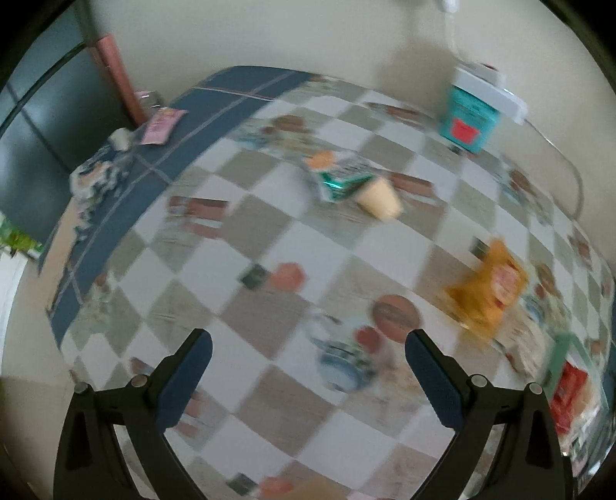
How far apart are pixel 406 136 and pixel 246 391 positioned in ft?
1.204

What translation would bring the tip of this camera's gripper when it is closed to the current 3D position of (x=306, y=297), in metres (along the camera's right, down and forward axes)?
(0.000, -0.006, 0.074)

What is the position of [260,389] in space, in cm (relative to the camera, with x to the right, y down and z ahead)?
(-3.9, 10.4, 17.5)

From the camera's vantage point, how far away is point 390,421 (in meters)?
0.158

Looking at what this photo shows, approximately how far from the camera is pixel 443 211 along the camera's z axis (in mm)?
232

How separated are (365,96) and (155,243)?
1.312ft

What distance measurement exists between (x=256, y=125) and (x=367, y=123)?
16.4 cm

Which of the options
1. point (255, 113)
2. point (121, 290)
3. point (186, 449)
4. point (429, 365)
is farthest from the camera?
point (255, 113)

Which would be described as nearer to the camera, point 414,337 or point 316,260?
point 414,337

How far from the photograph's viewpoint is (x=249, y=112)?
0.324 metres

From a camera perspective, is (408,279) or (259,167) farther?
(259,167)

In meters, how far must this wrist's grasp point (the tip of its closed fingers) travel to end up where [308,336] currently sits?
0.066

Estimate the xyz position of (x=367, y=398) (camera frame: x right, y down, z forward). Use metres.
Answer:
(0.049, 0.110, 0.168)

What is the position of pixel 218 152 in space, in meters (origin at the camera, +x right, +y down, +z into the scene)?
(-0.121, -0.154, 0.285)

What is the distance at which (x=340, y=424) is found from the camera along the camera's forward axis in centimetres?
16.0

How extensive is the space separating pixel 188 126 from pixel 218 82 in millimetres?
193

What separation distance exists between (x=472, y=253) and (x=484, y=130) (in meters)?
0.195

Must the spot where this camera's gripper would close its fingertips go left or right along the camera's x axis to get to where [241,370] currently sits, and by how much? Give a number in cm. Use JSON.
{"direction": "left", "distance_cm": 5.5}

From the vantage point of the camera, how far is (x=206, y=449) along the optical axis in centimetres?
15.0

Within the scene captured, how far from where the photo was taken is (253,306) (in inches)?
7.98

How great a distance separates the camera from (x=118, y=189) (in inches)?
10.95

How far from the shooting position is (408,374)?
17.2 centimetres

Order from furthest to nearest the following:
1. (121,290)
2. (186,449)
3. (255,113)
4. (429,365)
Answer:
(255,113)
(121,290)
(186,449)
(429,365)

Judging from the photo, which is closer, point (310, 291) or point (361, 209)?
point (310, 291)

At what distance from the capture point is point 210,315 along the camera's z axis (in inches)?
7.91

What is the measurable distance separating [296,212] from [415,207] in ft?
0.426

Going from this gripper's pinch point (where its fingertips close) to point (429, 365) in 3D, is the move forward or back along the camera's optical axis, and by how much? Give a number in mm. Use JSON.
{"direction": "back", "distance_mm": 51}
